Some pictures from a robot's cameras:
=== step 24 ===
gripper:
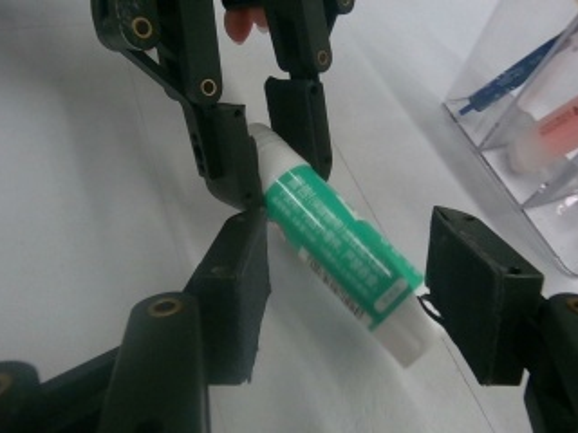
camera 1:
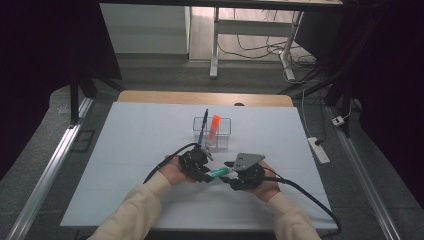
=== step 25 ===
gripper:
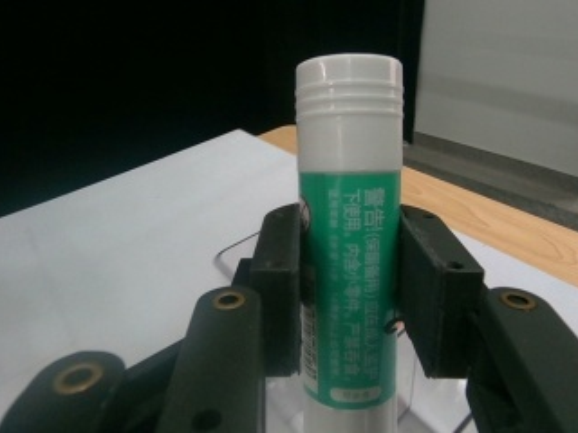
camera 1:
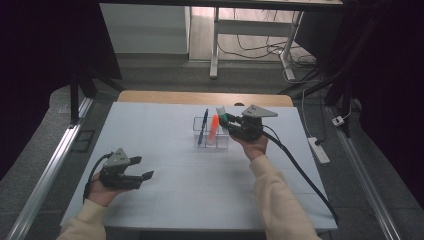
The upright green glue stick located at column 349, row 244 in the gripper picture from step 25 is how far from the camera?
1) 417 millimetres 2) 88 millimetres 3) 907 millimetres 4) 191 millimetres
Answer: 2)
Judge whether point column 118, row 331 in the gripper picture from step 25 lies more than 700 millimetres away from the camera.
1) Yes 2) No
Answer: 2)
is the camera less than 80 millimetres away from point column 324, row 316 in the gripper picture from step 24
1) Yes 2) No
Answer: 2)
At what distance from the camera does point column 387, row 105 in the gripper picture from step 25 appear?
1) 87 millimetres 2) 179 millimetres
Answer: 1)
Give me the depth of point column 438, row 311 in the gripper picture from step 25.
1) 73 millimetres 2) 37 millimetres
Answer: 1)
